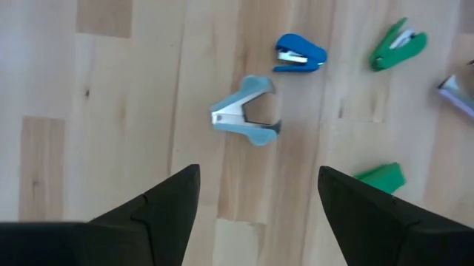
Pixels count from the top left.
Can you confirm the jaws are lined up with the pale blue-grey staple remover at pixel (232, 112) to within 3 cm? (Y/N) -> Y
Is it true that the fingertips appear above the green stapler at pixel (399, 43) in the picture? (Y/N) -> N
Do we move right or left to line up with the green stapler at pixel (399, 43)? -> right
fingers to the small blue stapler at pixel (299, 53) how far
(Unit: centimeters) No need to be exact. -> 11 cm
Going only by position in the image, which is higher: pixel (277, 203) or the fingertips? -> the fingertips
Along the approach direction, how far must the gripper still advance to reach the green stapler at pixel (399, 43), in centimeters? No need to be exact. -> 10 cm
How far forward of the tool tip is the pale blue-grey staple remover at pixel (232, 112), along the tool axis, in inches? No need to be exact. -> 3 in
